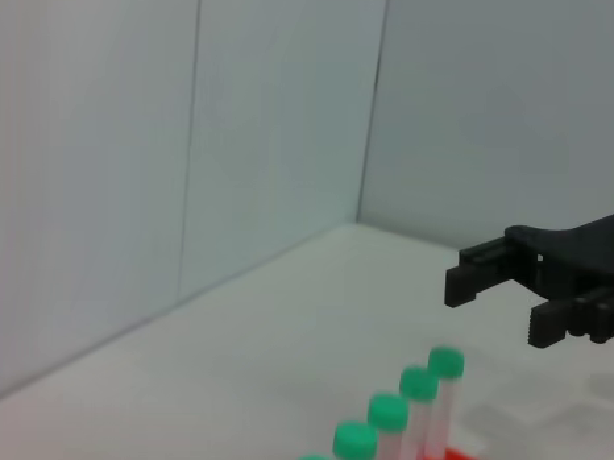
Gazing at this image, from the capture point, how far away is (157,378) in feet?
2.104

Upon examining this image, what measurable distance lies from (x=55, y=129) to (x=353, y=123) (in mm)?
503

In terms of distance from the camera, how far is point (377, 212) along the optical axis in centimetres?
109.0

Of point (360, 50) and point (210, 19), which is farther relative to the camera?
point (360, 50)

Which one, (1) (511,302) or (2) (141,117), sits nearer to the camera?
(2) (141,117)

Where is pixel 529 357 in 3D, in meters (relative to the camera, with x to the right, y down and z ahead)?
(0.208, 0.120, 0.758)

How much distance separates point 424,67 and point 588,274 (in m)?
0.592

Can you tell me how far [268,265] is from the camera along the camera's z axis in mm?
900

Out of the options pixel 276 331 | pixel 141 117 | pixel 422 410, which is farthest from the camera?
pixel 276 331

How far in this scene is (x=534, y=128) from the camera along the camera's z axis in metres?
0.969

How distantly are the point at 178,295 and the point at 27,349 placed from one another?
0.600 ft

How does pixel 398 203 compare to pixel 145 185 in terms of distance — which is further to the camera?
pixel 398 203

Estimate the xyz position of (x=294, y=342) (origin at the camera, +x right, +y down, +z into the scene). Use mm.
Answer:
(-11, 102, 730)

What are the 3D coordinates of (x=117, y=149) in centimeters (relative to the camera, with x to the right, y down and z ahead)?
(-15.0, -6.4, 63.7)

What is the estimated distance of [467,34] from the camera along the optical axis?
0.979 m

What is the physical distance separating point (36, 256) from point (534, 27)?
0.635 meters

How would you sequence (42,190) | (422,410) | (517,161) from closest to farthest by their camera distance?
1. (422,410)
2. (42,190)
3. (517,161)

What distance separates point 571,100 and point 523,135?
0.067 metres

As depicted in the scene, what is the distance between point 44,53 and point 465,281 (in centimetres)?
31.9

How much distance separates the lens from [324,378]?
26.54 inches

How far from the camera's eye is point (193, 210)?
75.1 centimetres

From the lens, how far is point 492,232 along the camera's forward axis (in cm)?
102.4

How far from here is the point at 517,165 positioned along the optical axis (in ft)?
3.245
